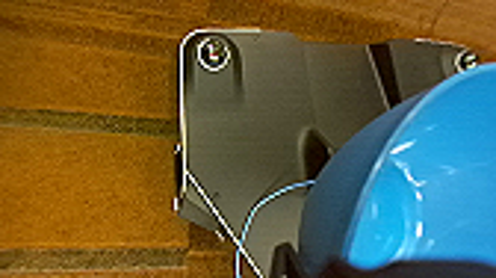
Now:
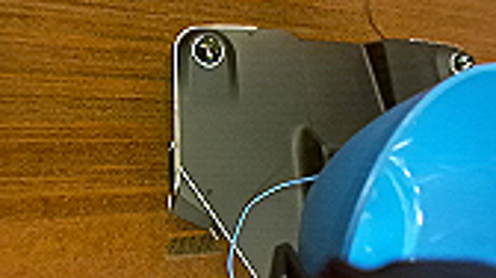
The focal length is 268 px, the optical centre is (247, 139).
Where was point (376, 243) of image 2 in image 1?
moved
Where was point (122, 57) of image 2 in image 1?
out of view
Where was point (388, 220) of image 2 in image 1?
moved
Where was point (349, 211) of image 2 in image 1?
on the gripper
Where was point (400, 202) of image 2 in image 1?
moved
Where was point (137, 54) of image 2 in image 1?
out of view
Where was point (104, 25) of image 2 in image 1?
out of view
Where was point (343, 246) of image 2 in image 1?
on the gripper
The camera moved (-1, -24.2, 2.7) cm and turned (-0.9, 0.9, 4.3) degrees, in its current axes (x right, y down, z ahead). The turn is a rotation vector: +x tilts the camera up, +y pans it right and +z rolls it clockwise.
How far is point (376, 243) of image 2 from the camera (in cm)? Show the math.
Match in image 1: it moved, so can't triangulate
Estimated depth ≈ 16.0 cm
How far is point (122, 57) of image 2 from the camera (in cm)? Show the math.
Match in image 1: out of view, so can't triangulate
Estimated depth ≈ 61.2 cm
